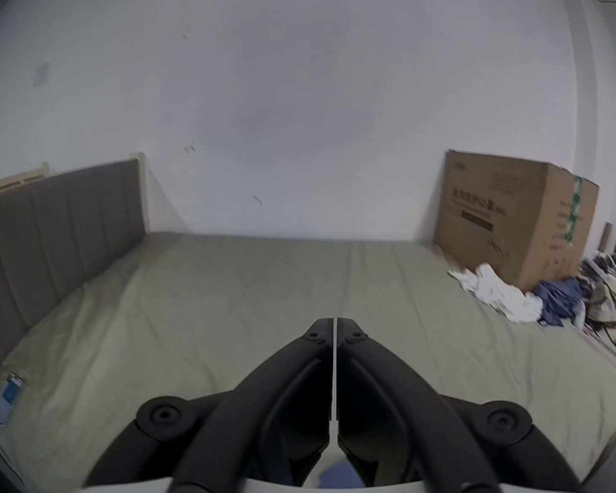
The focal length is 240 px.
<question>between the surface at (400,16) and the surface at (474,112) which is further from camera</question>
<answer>The surface at (474,112) is the farther one.</answer>
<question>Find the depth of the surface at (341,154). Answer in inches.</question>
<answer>Looks like 39.8 in.</answer>
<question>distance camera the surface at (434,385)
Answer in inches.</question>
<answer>Close to 15.5 in.</answer>
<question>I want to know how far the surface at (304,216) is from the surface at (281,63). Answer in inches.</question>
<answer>28.0 in or so.</answer>
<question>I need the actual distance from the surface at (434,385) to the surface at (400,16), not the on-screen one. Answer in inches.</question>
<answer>That's roughly 56.6 in.</answer>
